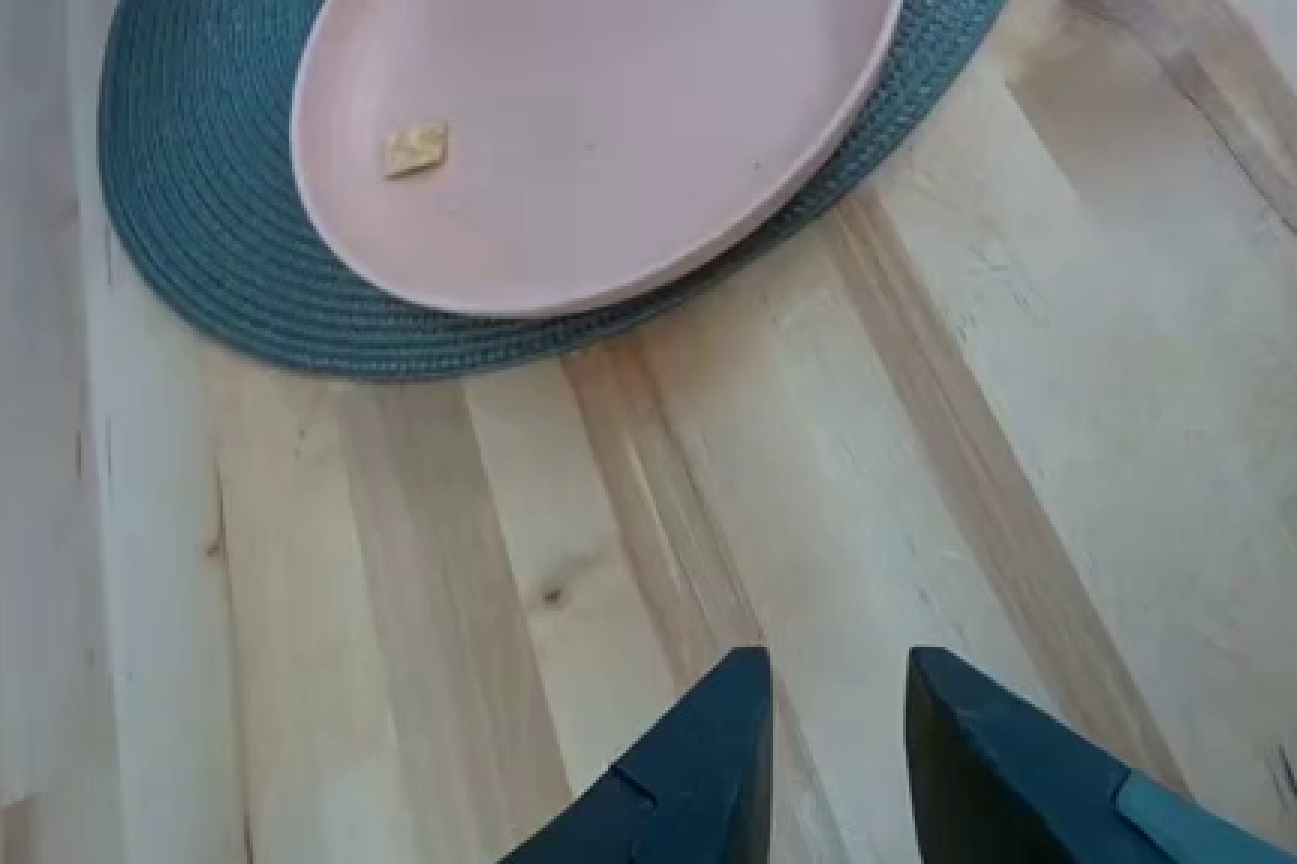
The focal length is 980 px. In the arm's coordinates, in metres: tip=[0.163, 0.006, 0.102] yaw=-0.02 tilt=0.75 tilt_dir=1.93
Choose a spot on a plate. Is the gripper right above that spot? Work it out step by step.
Plate: at (645, 115)
Where the gripper would land: (990, 784)
Error right in the image: about -0.086 m
Error up in the image: about 0.191 m
Image right, in the arm's axes = (cos(yaw), sin(yaw)) = (cos(-0.02), sin(-0.02)) = (1.000, -0.020)
Image up, in the arm's axes = (-sin(yaw), cos(yaw)) = (0.020, 1.000)
Move = error right * image right + error up * image up = -0.086 * (1.000, -0.020) + 0.191 * (0.020, 1.000) = (-0.082, 0.193) m
New position = tip + move = (0.163, 0.006) + (-0.082, 0.193) = (0.081, 0.199) m
Distance to move = sqrt((-0.082)^2 + 0.193^2) = 0.210 m
Lined up (within 0.02 m)? 0.210 >= 0.02, so no
